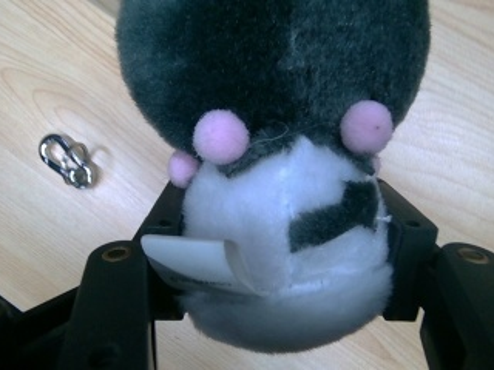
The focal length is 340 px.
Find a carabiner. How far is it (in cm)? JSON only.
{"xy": [65, 159], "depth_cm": 24.2}
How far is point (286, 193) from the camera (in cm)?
6.9
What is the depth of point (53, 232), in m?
0.243
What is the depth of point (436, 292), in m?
0.069
